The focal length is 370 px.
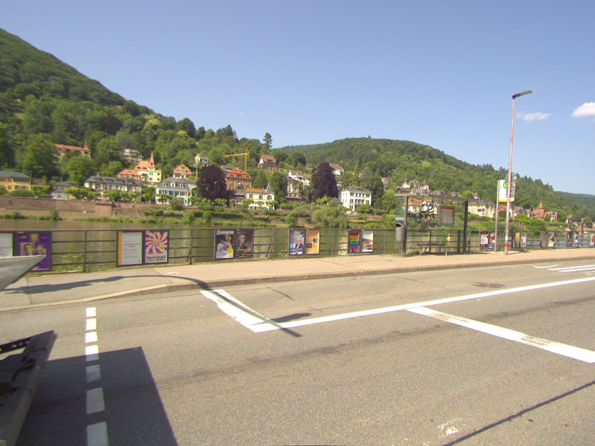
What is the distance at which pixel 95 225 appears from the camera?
956 centimetres

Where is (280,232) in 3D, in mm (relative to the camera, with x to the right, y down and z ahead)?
(-605, 317, 12981)

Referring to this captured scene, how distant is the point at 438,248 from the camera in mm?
17029

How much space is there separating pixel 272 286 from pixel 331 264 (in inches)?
120

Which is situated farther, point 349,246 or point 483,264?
point 349,246

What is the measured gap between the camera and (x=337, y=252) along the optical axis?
46.1 feet

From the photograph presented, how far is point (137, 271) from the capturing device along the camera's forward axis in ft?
29.4

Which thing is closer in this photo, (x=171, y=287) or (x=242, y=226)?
(x=171, y=287)

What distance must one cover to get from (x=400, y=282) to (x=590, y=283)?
15.8 ft

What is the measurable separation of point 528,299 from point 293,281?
496 centimetres

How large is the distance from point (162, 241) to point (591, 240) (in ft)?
87.5

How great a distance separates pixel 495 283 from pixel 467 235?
32.4ft

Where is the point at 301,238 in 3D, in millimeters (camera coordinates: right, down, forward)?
(133, 524, 13317)

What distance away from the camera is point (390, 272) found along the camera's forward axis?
10.4 metres

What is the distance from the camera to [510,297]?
715cm

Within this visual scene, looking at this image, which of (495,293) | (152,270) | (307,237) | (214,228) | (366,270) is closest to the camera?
(495,293)

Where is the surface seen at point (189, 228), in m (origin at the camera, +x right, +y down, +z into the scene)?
(-3.21, 0.16, 11.10)

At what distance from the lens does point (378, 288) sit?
26.6 ft

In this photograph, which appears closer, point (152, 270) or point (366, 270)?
point (152, 270)

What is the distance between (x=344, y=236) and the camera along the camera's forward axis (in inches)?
567

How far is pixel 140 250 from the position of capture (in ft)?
33.5

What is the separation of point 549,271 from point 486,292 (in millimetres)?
5137

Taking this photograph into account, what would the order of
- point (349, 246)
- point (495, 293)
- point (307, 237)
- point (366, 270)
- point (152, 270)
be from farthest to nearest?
point (349, 246) > point (307, 237) > point (366, 270) > point (152, 270) > point (495, 293)
